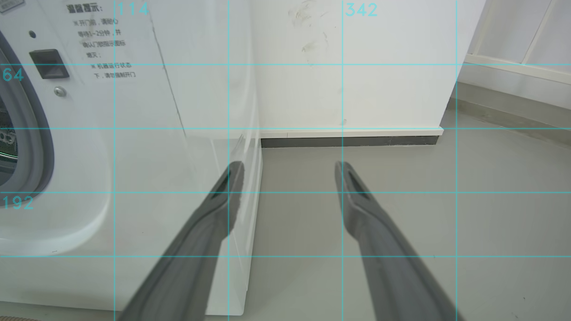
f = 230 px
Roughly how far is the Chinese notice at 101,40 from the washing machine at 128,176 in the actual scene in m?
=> 0.120m
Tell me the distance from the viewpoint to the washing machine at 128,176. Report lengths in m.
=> 0.213m
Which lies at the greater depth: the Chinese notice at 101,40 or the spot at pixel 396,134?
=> the spot at pixel 396,134
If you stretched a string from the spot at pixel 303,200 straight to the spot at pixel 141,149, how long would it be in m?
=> 0.547m
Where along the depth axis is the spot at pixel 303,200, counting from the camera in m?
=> 0.695m
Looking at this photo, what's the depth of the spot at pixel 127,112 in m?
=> 0.174m
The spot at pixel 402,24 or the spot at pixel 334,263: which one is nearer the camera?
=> the spot at pixel 334,263
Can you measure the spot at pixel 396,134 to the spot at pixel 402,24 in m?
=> 0.371m
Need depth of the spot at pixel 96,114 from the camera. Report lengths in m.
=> 0.174m
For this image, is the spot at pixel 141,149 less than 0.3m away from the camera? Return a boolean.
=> true
